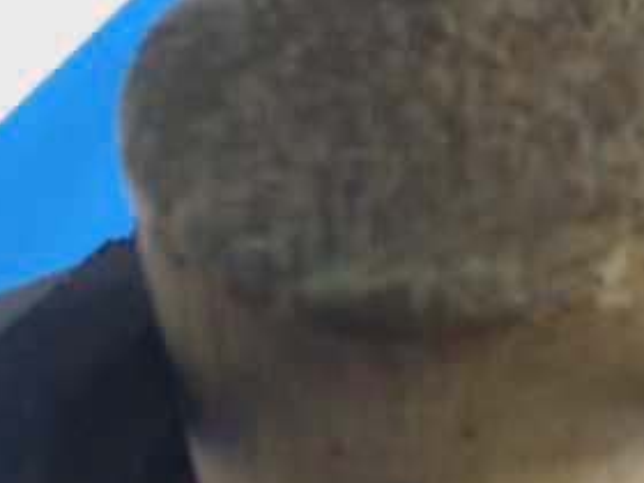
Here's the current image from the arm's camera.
Input: Please tell me the depth of the spot at pixel x=589, y=300 as seen from the camera. (in mm) Reply in plain English.
Output: 80mm or so.
Input: Give an estimate of the distance between the spot at pixel x=433, y=334 and the spot at pixel x=589, y=300. (in mm) Reply in plain English.
Output: Just about 9mm.
Input: What distance separates the spot at pixel x=553, y=31 from the camera (mm)? Reply in plain English.
Output: 91mm, roughly.
Input: Find the depth of the spot at pixel x=54, y=111. (in mm) Reply in plain English.
Output: About 393mm.
Input: From the camera, how far is the spot at pixel x=518, y=405 (mm)? Reply in plain English.
Output: Somewhere near 85mm.
